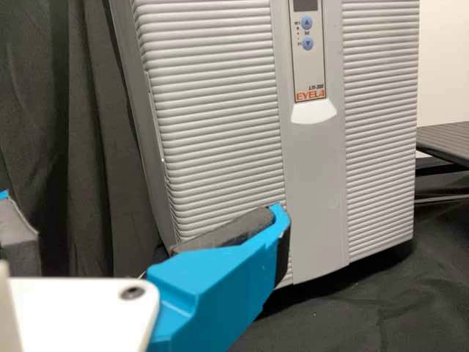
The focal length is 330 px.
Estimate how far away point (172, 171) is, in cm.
29.8
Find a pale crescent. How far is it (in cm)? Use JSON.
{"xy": [314, 112], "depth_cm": 32.8}
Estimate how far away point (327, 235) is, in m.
0.366
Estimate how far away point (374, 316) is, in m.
0.349
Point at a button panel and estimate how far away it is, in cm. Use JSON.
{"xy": [308, 44], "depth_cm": 31.2}
